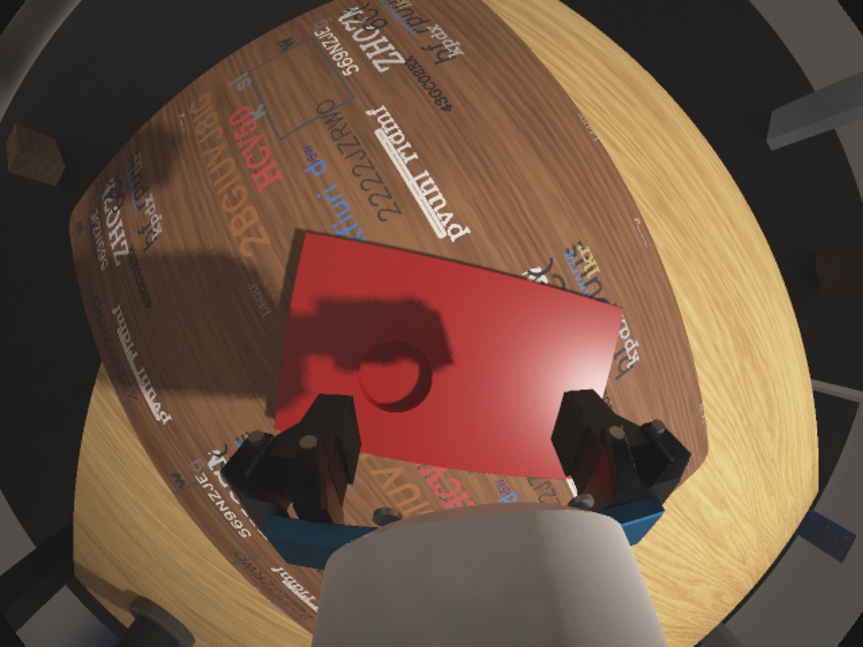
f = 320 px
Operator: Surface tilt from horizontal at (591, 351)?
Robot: ~0 deg.
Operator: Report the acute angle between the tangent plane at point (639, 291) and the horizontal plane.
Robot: ~0 deg.
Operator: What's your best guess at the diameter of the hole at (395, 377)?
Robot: ~3.4 centimetres.
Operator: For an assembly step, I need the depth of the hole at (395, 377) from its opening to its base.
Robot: ~0.7 centimetres.
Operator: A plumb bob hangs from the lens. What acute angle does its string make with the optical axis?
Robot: ~5 deg.
